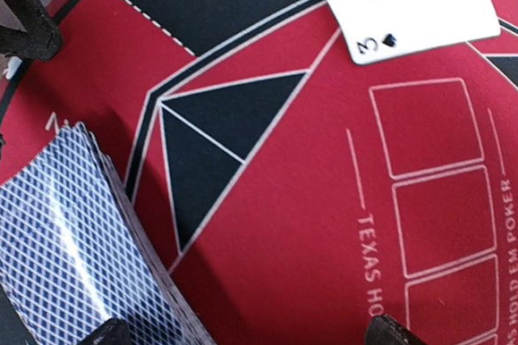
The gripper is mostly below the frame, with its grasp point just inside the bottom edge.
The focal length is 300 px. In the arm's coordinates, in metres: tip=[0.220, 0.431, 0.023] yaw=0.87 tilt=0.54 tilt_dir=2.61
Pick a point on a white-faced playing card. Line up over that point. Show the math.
White-faced playing card: at (395, 10)
Spot straight below the gripper: (250, 329)
Error right in the picture ≈ 0.064 m
Error up in the picture ≈ 0.122 m
Picture right, in the arm's axes = (cos(yaw), sin(yaw)) = (cos(0.87), sin(0.87)) = (0.645, 0.764)
Picture up, in the arm's axes = (-sin(yaw), cos(yaw)) = (-0.764, 0.645)
Move = error right * picture right + error up * picture up = 0.064 * (0.645, 0.764) + 0.122 * (-0.764, 0.645) = (-0.052, 0.128) m
Goal = tip + move = (0.220, 0.431) + (-0.052, 0.128) = (0.168, 0.559) m
Distance to move = sqrt((-0.052)^2 + 0.128^2) = 0.138 m
Lined up before the move (within 0.02 m)? 0.138 >= 0.02, so no
